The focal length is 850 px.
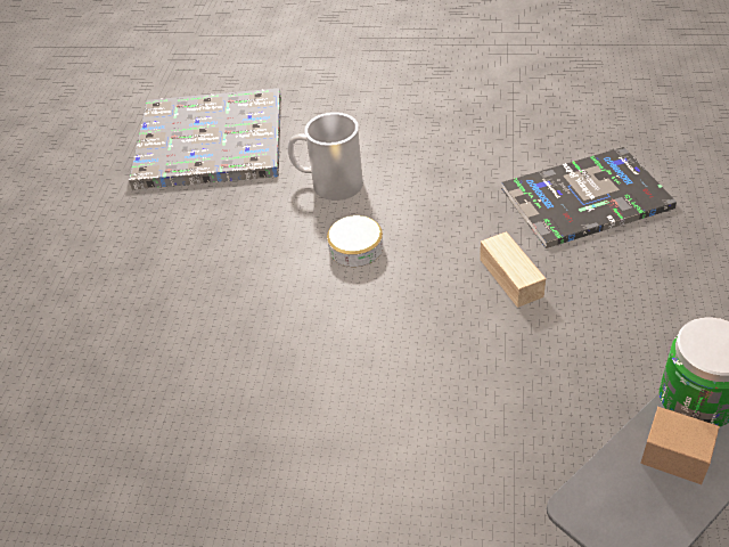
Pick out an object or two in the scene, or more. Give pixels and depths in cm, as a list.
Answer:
- block [513,269]: 121.5 cm
- box [680,445]: 87.1 cm
- mug [332,160]: 134.8 cm
- can [354,241]: 128.7 cm

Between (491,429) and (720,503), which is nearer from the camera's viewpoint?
(720,503)

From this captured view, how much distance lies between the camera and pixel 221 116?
5.120ft

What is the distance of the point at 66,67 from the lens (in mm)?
1763

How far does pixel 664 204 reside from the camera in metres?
1.326

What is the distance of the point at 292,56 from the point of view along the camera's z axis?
1731 millimetres

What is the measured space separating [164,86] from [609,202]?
0.895m

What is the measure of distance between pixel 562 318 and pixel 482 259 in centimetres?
15.5

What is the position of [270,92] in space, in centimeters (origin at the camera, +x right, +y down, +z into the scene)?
(-17.7, -34.0, 160.4)

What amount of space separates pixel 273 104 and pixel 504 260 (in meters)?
0.586

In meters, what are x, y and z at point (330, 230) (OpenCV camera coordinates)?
(-0.052, -0.066, 1.307)

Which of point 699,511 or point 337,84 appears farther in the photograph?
point 337,84

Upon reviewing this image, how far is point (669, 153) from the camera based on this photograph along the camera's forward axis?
1.433m

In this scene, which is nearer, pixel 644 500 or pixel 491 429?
pixel 644 500

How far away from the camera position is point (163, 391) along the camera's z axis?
45.58 inches

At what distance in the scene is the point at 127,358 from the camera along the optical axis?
1.203 m

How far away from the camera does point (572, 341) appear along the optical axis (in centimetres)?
116.8

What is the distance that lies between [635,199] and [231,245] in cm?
63.9
